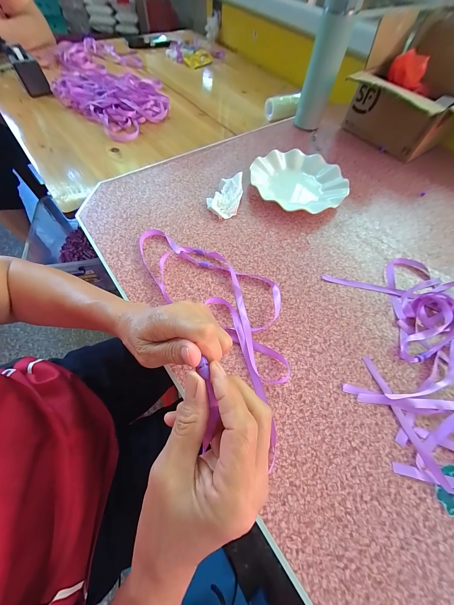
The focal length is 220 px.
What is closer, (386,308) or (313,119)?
(386,308)

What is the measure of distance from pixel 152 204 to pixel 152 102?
424mm

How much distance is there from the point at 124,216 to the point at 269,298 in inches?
11.60

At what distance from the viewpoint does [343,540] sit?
0.20 metres

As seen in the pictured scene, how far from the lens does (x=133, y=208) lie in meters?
0.40

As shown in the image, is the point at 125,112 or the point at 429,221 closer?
the point at 429,221

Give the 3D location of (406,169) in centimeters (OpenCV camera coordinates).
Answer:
(39.8, -29.5, 47.9)

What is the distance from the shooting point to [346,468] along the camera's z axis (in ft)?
0.75

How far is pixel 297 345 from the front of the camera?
0.950 ft

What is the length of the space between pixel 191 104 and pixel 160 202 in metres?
0.50

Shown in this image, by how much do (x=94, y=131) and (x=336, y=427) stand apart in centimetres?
80.2

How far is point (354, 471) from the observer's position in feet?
0.75

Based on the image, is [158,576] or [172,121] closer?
[158,576]

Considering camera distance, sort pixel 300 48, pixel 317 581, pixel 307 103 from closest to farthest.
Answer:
1. pixel 317 581
2. pixel 307 103
3. pixel 300 48

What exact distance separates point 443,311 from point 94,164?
0.72 metres

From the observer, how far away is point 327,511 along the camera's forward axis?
0.21 m

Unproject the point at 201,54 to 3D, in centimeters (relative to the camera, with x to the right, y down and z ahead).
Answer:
(-9.5, -90.4, 78.6)

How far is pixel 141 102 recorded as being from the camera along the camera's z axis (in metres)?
0.59

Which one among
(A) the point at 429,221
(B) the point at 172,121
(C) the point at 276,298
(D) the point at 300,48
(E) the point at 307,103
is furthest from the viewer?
(D) the point at 300,48

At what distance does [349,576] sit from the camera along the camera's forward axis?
192 millimetres

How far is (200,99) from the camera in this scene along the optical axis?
2.205 feet

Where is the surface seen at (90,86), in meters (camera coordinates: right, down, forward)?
(-0.401, -0.637, 0.635)

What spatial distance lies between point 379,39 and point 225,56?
625 millimetres
